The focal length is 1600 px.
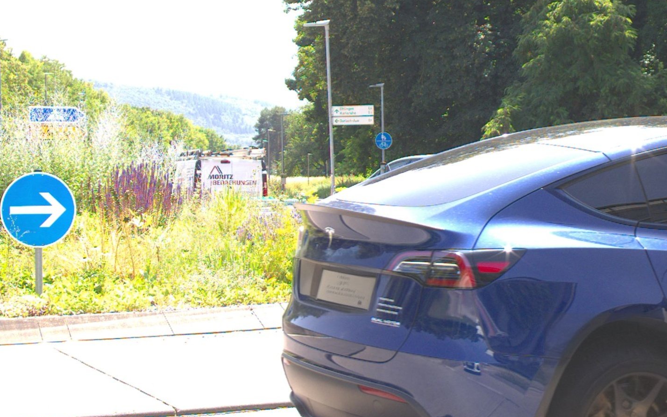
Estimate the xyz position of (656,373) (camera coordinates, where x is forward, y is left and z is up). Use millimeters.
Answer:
(6372, -1283, -652)

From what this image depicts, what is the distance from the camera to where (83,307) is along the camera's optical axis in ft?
38.8

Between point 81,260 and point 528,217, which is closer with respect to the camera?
point 528,217

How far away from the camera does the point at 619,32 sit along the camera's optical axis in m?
51.1

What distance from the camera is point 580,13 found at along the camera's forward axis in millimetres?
51389

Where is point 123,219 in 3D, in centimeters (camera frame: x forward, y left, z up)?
(1553, 204, -10)

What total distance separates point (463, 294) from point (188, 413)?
2964 millimetres

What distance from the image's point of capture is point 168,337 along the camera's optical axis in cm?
1198

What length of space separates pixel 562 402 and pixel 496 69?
53.0m

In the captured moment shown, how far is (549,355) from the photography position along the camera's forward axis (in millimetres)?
6170

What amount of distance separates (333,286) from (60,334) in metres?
5.50

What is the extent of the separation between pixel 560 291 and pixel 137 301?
6.42 meters

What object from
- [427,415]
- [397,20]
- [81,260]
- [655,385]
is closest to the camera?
[427,415]

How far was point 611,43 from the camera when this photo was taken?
50.8 metres

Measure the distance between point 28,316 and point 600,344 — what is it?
6.68 metres

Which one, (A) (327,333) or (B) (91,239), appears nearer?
(A) (327,333)

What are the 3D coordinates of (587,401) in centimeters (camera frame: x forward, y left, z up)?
(634, -100, -76)

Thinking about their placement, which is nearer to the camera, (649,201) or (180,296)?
(649,201)

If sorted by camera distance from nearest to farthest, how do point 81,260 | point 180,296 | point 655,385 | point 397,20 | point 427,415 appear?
point 427,415 < point 655,385 < point 180,296 < point 81,260 < point 397,20

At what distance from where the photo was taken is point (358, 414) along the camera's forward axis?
6158 mm

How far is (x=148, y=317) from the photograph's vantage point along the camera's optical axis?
1194 cm

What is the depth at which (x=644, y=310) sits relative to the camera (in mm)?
6431

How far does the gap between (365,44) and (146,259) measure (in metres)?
45.0
